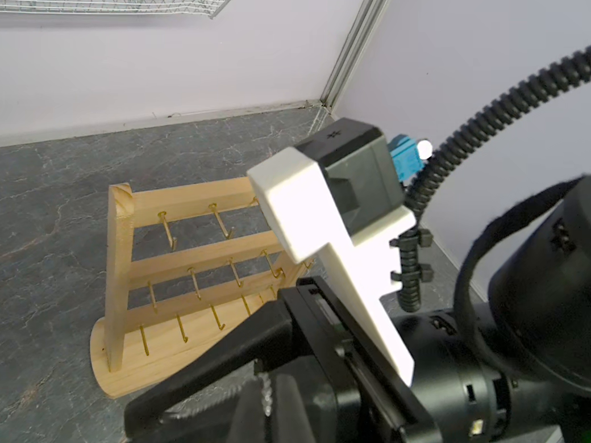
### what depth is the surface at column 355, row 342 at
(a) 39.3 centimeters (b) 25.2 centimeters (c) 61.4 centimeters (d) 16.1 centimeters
d

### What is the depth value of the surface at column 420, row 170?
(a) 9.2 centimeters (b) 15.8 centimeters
b

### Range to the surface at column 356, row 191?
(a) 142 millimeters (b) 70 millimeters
a

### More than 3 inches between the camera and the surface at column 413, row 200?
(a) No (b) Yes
b

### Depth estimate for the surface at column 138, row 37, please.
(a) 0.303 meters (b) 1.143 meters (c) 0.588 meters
c

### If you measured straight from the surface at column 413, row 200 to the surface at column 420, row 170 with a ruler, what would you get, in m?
0.012 meters

